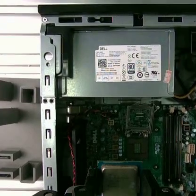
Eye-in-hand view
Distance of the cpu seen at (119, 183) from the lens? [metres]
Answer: 0.156 metres
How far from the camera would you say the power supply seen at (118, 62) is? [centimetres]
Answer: 22.1 centimetres
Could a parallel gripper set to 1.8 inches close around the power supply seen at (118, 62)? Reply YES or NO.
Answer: NO
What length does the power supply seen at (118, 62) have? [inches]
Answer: 4.7 inches
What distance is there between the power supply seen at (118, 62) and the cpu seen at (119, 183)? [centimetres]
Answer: 13.6 centimetres
